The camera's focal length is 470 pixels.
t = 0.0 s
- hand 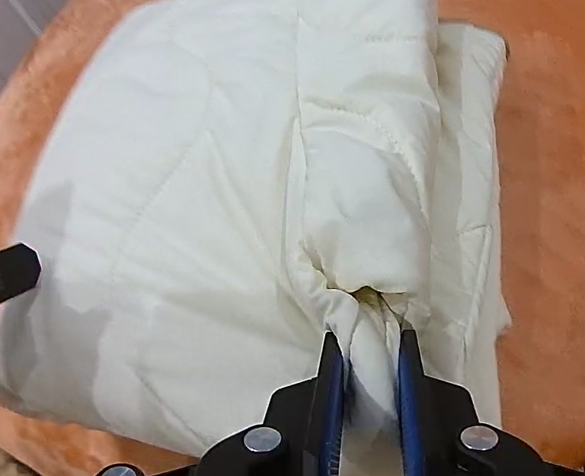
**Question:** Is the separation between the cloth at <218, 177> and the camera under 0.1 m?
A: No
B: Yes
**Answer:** A

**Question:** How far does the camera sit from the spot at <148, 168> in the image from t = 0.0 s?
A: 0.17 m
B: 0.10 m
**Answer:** A

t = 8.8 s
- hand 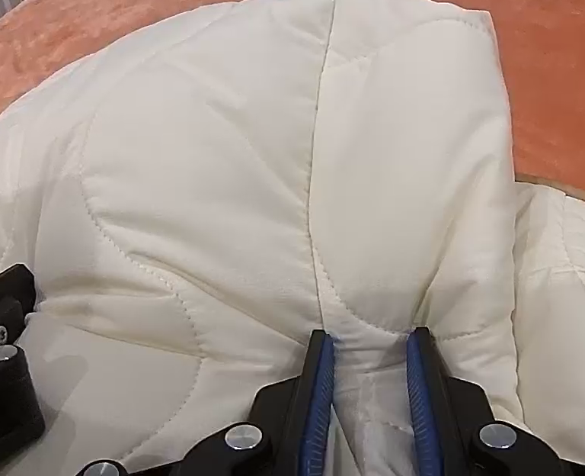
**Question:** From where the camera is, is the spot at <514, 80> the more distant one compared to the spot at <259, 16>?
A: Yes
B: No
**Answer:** A

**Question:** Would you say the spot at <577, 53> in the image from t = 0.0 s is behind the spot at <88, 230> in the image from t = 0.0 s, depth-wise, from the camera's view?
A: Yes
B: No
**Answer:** A

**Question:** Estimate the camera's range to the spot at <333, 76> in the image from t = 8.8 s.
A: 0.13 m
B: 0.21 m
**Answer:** A

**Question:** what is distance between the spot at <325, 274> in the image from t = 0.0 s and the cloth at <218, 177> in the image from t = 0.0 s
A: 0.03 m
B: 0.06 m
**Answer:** B

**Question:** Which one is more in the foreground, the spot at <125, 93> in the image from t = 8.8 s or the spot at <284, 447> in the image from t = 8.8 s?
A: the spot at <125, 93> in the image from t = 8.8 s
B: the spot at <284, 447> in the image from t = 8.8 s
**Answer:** B

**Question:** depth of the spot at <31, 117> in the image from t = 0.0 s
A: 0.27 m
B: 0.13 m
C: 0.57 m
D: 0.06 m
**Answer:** C

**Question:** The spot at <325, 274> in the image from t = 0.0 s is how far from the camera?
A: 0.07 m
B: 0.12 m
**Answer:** B

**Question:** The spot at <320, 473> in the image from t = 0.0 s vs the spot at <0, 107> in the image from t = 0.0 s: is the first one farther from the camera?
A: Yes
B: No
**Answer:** B

